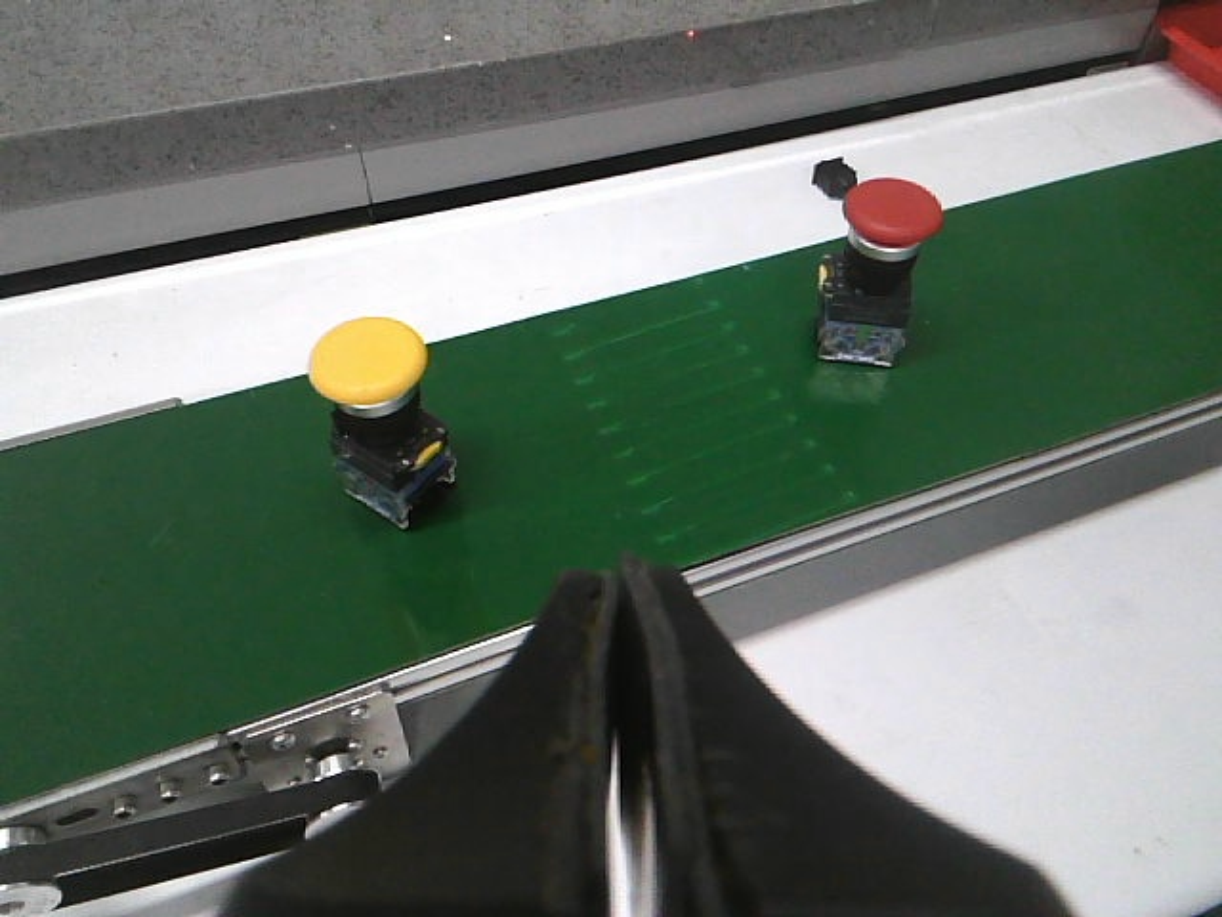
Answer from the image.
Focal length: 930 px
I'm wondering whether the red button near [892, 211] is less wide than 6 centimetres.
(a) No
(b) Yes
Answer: (b)
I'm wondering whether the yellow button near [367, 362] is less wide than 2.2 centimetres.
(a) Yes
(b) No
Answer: (b)
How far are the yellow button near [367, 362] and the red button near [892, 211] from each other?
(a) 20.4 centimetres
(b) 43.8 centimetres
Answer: (a)
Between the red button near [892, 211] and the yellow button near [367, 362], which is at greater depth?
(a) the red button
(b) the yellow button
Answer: (a)
